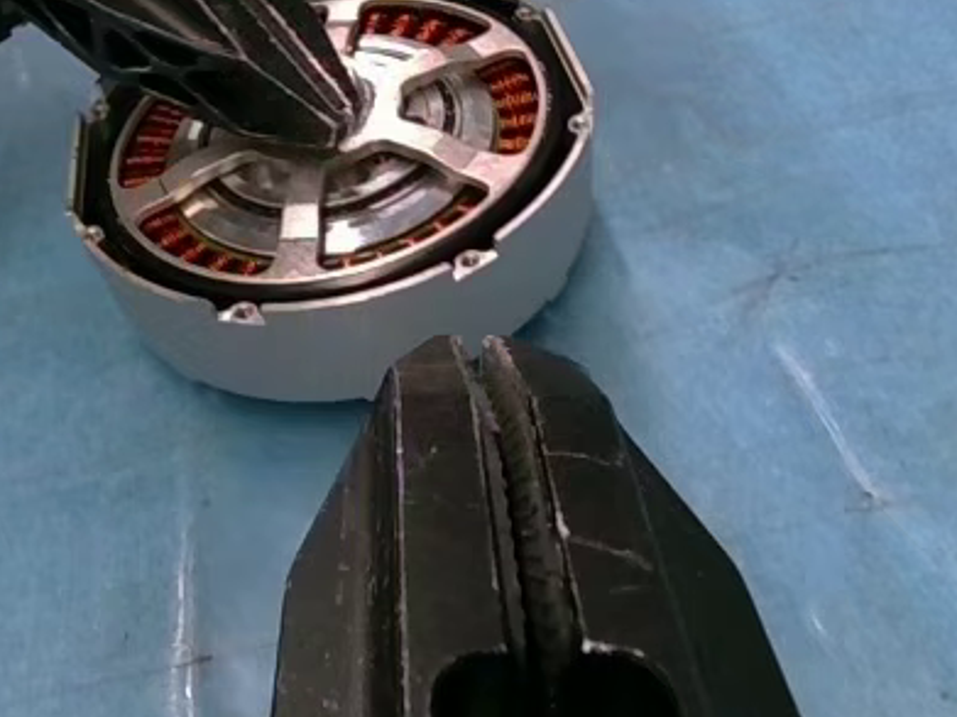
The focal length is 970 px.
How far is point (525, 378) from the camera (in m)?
0.083
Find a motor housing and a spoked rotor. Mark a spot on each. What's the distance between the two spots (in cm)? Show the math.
Motor housing: at (351, 316), depth ≈ 14.2 cm
Spoked rotor: at (326, 177), depth ≈ 15.6 cm
Offset across the image ≈ 2.2 cm
Depth offset = 15.6 − 14.2 = 1.4 cm
Straight-line distance = √(offset across the image² + depth offset²) = √(2.2² + 1.4²) = 2.6 cm
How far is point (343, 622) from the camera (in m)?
0.065
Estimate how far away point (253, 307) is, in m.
0.144
